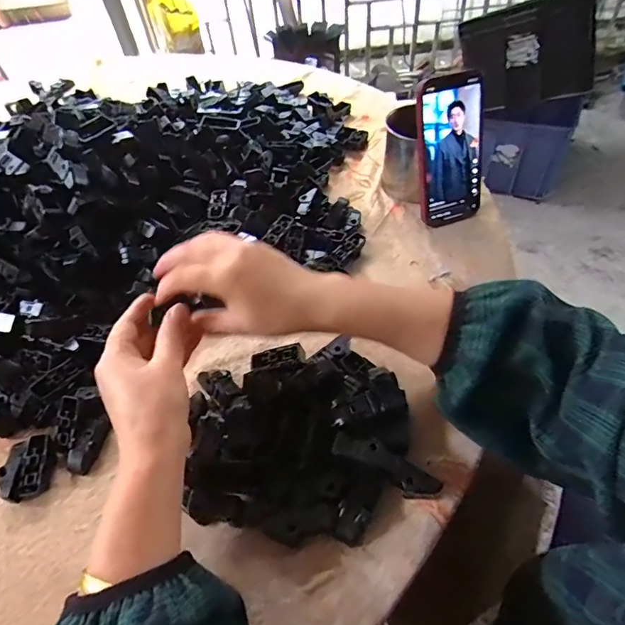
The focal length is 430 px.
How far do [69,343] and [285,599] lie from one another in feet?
0.939

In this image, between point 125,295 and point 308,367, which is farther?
point 125,295

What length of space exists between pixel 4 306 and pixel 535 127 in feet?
6.198

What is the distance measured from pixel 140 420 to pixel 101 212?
266 millimetres

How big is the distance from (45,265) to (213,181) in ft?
0.705

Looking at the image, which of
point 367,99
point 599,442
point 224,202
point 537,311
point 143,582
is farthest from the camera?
point 367,99

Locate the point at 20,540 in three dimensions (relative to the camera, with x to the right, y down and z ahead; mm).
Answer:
(-222, 172, 331)

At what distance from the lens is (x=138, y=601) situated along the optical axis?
229mm

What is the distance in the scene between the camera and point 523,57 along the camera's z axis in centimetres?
153.8

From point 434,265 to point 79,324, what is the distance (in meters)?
0.370

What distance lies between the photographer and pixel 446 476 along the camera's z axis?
34.3cm

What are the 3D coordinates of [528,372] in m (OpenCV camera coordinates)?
(0.157, 0.043, 0.318)

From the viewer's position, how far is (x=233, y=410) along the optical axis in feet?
1.177

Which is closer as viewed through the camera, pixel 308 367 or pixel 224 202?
pixel 308 367

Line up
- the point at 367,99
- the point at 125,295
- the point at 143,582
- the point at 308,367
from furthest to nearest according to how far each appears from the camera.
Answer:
1. the point at 367,99
2. the point at 125,295
3. the point at 308,367
4. the point at 143,582

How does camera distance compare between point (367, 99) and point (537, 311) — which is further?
point (367, 99)

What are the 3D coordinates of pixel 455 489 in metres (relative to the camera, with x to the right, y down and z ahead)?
(0.109, 0.135, 0.335)

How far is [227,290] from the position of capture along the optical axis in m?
0.307

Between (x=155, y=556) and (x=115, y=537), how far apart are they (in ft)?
0.084

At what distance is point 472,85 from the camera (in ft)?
1.499

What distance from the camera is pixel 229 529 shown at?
1.059 feet

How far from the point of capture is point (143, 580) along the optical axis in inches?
9.46

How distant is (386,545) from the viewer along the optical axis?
30.9 centimetres
